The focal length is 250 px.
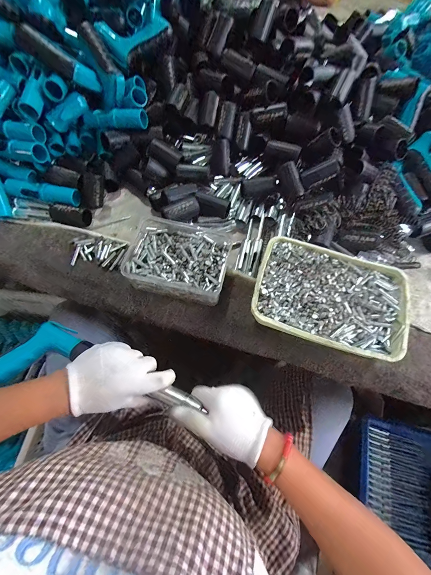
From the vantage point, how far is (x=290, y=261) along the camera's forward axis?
36.7 centimetres

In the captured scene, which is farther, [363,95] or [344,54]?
[344,54]

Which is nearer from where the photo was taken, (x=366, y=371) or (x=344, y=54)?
(x=366, y=371)

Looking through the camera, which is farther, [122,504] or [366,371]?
[366,371]

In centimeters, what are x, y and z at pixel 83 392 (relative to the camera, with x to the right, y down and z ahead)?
(-16.4, 13.1, 31.2)

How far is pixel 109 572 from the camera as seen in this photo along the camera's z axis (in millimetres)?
192

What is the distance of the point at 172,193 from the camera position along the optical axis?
0.44 m

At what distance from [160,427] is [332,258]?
15.14 inches

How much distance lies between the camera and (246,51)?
438 mm

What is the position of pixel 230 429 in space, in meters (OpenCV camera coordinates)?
(0.017, 0.169, 0.298)

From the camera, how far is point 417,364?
0.35 metres

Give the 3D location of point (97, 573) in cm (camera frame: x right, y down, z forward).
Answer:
(-9.0, 21.7, 19.1)

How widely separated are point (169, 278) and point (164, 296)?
0.04 meters

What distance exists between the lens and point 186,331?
39.6 cm

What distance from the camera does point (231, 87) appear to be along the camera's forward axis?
0.44 meters

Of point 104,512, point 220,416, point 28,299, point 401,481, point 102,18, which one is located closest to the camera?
point 104,512

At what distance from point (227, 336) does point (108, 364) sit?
0.17m

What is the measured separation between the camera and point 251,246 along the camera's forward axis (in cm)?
42.8

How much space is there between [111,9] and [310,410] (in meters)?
0.78

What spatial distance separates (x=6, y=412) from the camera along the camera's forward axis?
301mm

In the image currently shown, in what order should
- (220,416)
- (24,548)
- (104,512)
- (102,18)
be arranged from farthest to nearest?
(102,18), (220,416), (104,512), (24,548)

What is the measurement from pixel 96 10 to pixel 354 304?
0.62m

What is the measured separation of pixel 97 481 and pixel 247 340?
23.7 centimetres
